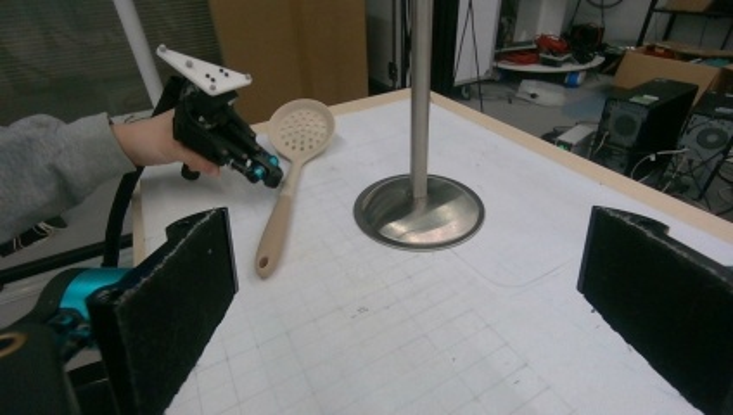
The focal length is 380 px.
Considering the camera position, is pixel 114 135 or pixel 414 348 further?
pixel 114 135

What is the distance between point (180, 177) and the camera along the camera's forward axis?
0.522 m

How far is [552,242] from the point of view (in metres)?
0.371

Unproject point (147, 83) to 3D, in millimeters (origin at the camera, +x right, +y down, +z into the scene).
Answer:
(-1198, -675, 2049)

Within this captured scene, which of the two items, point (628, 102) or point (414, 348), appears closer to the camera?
point (414, 348)

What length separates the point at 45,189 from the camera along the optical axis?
1.309ft

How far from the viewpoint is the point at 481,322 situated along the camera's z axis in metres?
0.298

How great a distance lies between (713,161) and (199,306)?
188.4cm

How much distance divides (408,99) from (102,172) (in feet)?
1.696

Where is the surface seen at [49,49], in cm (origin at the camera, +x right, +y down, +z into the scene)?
(-184.7, -91.8, 217.7)

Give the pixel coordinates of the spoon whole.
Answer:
(289, 177)

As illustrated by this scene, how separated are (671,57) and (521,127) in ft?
4.174

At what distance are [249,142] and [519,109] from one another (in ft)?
8.391

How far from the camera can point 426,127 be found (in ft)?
1.224

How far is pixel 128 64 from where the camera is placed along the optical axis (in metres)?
2.354

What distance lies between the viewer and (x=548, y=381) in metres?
0.256

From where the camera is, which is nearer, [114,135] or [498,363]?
[498,363]

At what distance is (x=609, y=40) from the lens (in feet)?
10.893

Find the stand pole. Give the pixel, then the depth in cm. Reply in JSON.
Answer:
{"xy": [420, 95], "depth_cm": 35.3}
